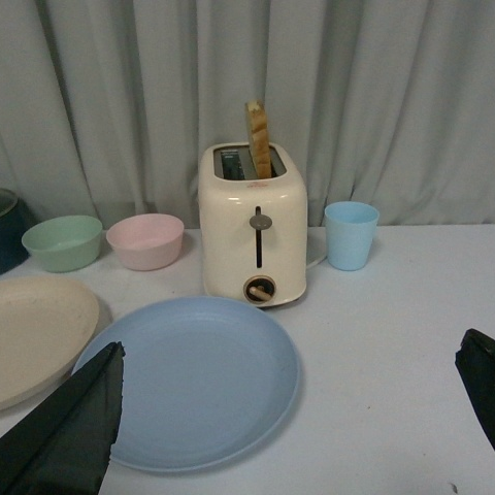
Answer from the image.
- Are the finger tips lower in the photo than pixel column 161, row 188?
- Yes
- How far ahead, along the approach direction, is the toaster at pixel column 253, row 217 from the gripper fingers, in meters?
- 0.328 meters
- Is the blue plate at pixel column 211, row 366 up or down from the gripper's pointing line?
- Down
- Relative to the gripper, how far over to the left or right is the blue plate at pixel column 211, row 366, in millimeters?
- Left 40 millimeters
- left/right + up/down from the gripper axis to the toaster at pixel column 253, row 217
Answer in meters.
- Right 0.004 meters, down 0.120 meters
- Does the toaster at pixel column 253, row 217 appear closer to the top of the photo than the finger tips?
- Yes
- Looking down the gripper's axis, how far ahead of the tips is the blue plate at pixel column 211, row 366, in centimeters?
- 24.3 centimeters
